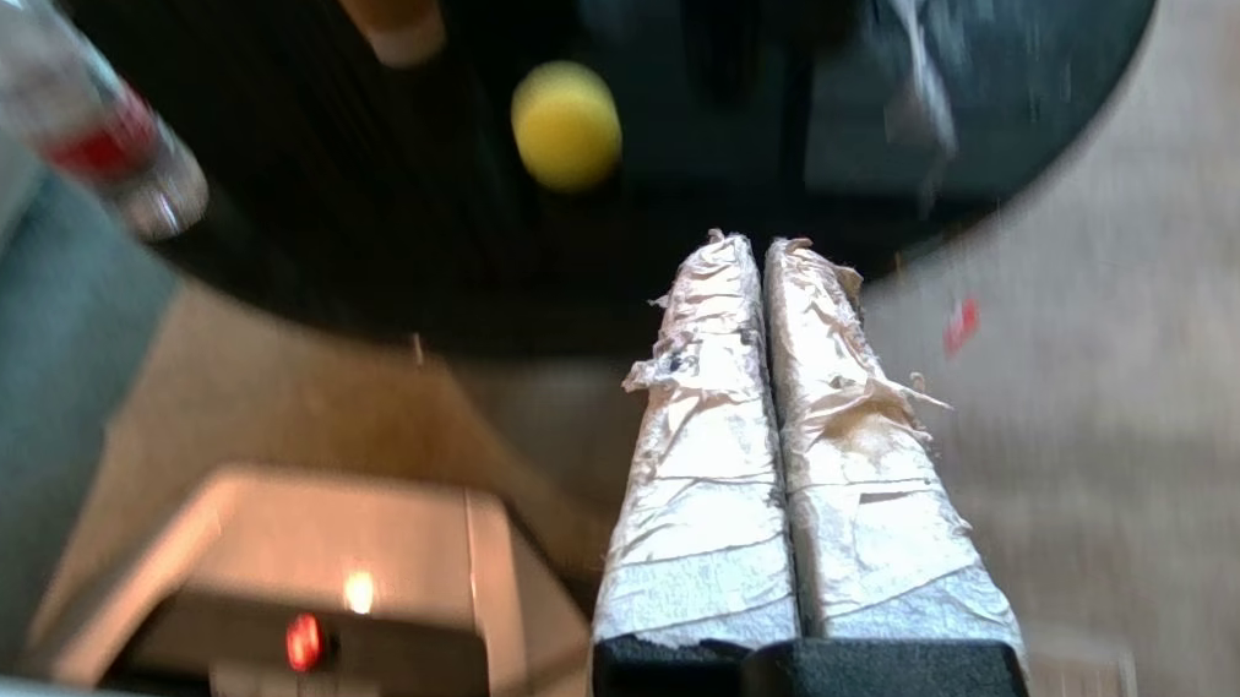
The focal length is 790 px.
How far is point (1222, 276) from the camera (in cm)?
95.1
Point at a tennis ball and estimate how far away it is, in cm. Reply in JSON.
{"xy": [565, 126], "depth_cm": 48.6}
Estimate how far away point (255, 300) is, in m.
0.50
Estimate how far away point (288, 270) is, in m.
0.51
